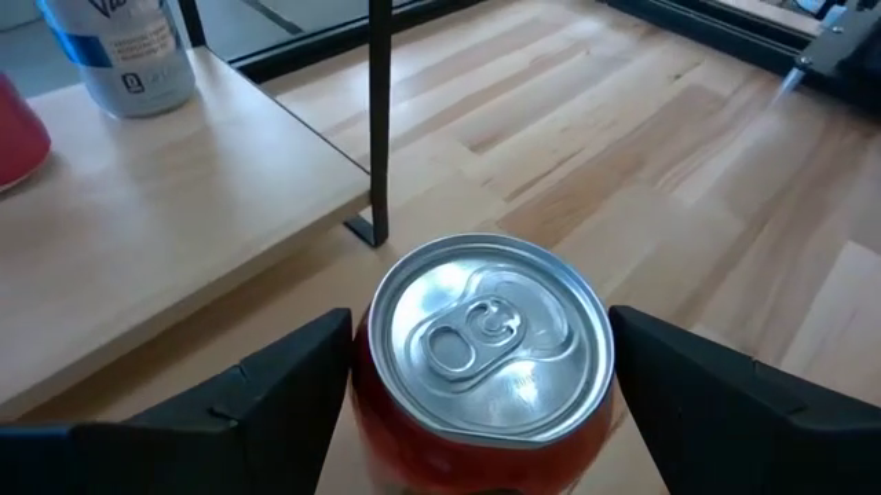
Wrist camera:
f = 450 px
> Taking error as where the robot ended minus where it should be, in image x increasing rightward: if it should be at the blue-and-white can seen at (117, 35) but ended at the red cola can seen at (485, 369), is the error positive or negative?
positive
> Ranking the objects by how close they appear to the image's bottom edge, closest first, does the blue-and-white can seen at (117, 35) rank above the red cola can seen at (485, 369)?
no
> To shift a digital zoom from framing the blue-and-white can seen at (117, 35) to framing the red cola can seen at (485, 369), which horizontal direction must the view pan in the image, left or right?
right
